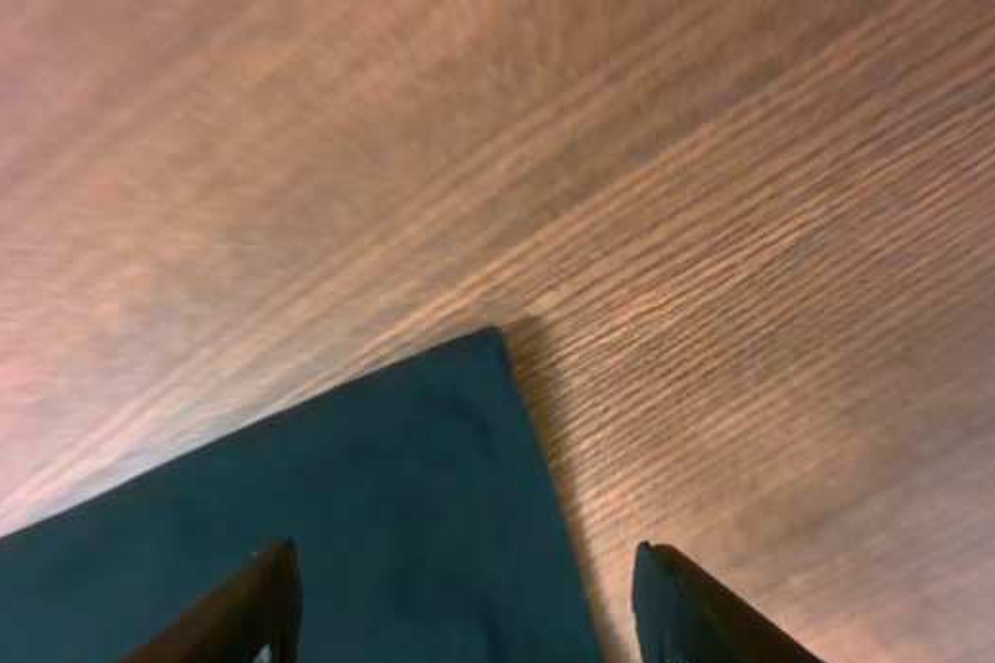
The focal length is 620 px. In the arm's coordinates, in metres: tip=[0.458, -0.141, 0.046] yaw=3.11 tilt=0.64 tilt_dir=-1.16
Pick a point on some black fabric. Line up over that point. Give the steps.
Black fabric: pixel (392, 476)
Where the gripper would land: (553, 520)
Gap right in the picture: about -0.043 m
Gap up in the picture: about 0.009 m
Picture right, in the arm's axes = (cos(yaw), sin(yaw)) = (cos(3.11), sin(3.11)) = (-1.000, 0.032)
Picture up, in the arm's axes = (-sin(yaw), cos(yaw)) = (-0.032, -1.000)
Move = gap right * picture right + gap up * picture up = -0.043 * (-1.000, 0.032) + 0.009 * (-0.032, -1.000) = (0.043, -0.010) m
Goal = tip + move = (0.458, -0.141) + (0.043, -0.010) = (0.501, -0.151) m
Distance to move = sqrt(0.043^2 + (-0.010)^2) = 0.044 m
Lined up before the move (within 0.02 m)? 0.044 >= 0.02, so no
